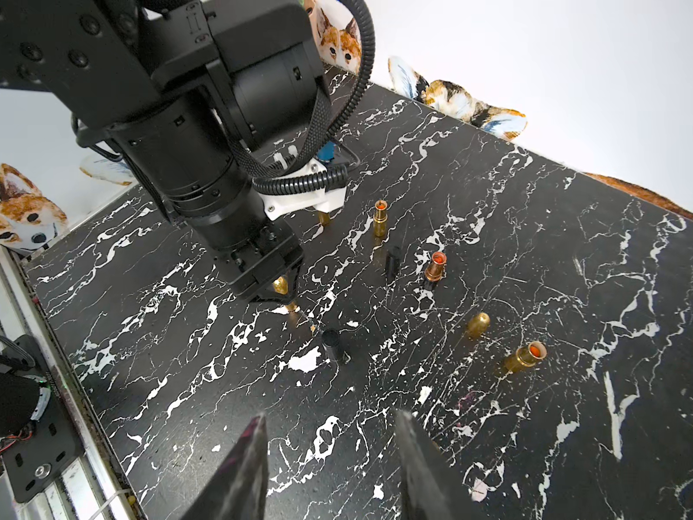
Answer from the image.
From where the camera stands, is point <548, 93> or point <146, 350> closer? Reply in plain English.
Of point <548, 93> and point <146, 350>, the shallower in depth is point <146, 350>.
From where the camera stands, is point <511, 305> or point <518, 48> closer? Reply in plain English.
Of point <511, 305> and point <518, 48>, the shallower in depth is point <511, 305>.
From where the camera stands, is point <233, 75> or point <405, 238> closer? Reply in plain English.
Of point <233, 75> and point <405, 238>, the shallower in depth is point <233, 75>.
what's the real distance point <233, 75> to point <518, 48>
Reply in plain English.
Point <233, 75> and point <518, 48> sit about 49.9 cm from each other.
